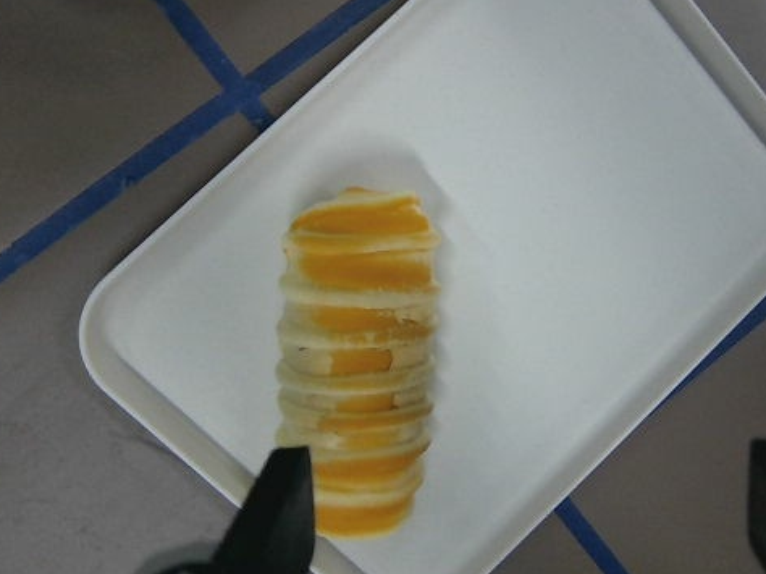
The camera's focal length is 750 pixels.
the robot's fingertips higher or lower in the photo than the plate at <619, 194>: lower
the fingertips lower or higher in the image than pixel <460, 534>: higher
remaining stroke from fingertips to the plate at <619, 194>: 203 millimetres
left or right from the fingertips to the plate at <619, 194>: right
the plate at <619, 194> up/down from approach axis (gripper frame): 34 millimetres up
